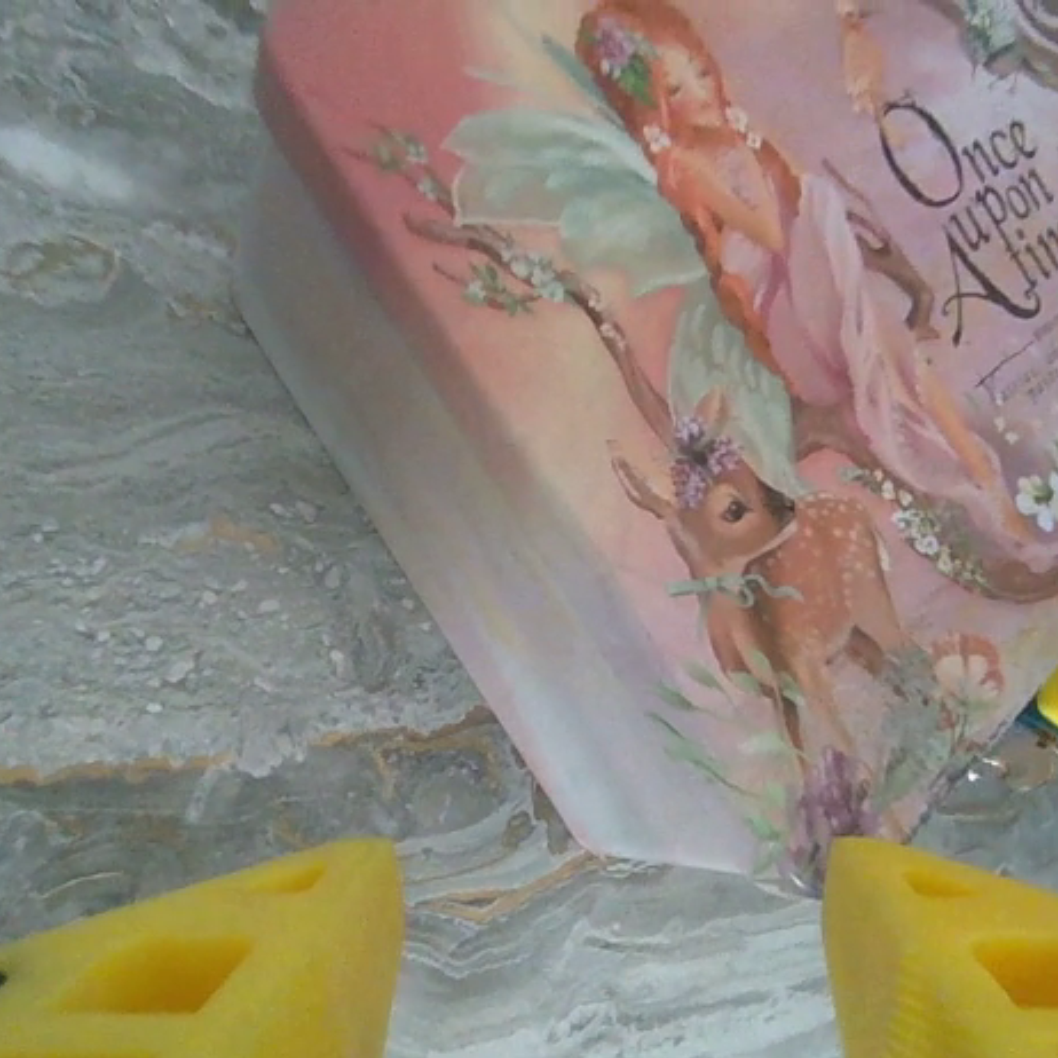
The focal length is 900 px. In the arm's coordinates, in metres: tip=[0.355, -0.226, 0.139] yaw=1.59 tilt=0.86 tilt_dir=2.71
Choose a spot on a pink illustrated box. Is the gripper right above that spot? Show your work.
Pink illustrated box: pixel (763, 360)
Spot straight below the gripper: (362, 861)
Gap right in the image ≈ 0.050 m
Gap up in the image ≈ 0.092 m
Image right, in the arm's axes = (cos(yaw), sin(yaw)) = (cos(1.59), sin(1.59)) = (-0.019, 1.000)
Image up, in the arm's axes = (-sin(yaw), cos(yaw)) = (-1.000, -0.019)
Move = gap right × image right + gap up × image up = 0.050 × (-0.019, 1.000) + 0.092 × (-1.000, -0.019) = (-0.093, 0.048) m
Target = tip + move = (0.355, -0.226) + (-0.093, 0.048) = (0.262, -0.178) m
Distance to move = √((-0.093)² + 0.048²) = 0.105 m
Lined up (within 0.02 m)? 0.105 ≥ 0.02, so no
